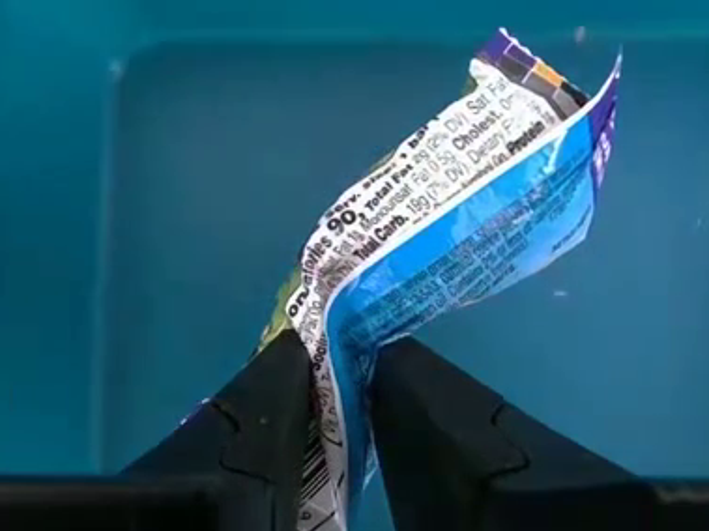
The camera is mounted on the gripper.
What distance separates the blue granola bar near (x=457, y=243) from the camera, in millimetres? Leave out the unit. 101
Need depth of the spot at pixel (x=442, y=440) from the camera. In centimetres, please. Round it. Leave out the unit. 7
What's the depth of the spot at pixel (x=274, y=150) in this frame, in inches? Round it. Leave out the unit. 8
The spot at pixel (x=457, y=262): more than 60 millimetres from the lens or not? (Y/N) Y
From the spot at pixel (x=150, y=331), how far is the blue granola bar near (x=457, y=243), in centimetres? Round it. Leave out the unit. 12
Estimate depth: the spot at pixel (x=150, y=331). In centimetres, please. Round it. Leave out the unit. 18
